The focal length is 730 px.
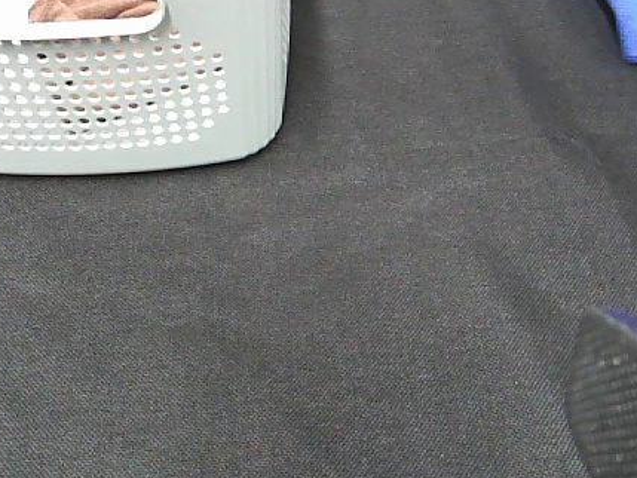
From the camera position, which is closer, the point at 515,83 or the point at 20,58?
the point at 20,58

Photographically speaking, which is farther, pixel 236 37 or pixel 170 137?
pixel 170 137

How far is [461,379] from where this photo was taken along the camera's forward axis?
0.36 meters

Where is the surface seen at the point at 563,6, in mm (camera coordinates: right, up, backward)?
(174, 165, -518)

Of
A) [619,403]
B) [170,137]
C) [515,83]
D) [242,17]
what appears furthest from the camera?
[515,83]

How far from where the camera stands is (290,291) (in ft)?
1.27

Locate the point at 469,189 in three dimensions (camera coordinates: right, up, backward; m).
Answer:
(0.087, 0.029, -0.425)

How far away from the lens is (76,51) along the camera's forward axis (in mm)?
344

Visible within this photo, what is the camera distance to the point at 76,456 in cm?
34.3

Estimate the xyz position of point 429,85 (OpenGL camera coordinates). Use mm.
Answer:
(73, 100, -475)

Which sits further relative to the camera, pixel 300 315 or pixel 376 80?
pixel 376 80

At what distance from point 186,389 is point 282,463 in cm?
5.8

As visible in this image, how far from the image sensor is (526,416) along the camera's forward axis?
1.154 feet

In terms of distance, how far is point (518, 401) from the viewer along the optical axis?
35.6 centimetres

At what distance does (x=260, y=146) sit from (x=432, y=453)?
0.20 m

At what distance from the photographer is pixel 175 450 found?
34.4 centimetres

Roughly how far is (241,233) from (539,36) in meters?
0.25

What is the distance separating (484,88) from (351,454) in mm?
251

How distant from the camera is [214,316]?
38.1cm

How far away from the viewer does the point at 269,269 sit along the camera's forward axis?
0.40 m

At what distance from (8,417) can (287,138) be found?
0.22 meters

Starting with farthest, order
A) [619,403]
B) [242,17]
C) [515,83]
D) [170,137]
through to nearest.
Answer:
[515,83]
[170,137]
[242,17]
[619,403]

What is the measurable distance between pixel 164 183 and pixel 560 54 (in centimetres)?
27.5
